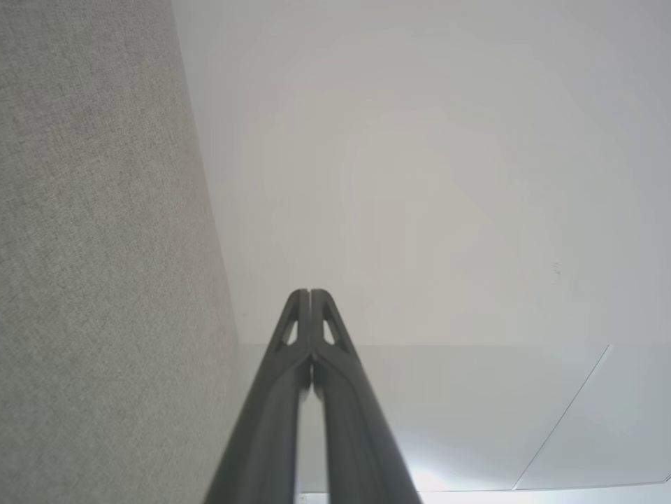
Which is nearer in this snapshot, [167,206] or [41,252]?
[41,252]

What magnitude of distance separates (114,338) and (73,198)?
84mm

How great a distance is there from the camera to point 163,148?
0.835 feet

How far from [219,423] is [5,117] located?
0.352 m

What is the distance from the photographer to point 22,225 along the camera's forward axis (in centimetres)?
13.6

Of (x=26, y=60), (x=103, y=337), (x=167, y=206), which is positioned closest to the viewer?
(x=26, y=60)

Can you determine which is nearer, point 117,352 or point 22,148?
point 22,148

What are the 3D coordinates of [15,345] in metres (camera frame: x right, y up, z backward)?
(-0.136, -0.040, -0.134)

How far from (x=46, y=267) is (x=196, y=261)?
168 mm

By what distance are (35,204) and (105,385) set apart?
10.8cm

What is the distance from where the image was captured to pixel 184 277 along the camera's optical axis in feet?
0.949

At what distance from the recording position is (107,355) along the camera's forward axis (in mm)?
189

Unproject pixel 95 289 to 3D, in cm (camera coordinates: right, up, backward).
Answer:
(-13.2, -2.1, -17.9)

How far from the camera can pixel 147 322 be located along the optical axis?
0.229m

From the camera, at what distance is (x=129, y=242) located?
209 millimetres

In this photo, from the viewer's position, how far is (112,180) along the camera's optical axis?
192 mm

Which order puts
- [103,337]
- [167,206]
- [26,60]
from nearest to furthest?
[26,60] → [103,337] → [167,206]

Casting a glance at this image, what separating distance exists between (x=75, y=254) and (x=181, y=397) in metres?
0.165

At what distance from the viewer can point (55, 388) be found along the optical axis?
154 mm

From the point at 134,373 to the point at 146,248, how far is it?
0.269 feet

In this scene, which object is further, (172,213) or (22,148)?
(172,213)

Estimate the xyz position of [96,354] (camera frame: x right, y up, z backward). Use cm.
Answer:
(-13.2, -5.7, -18.0)

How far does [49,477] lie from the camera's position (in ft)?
0.495
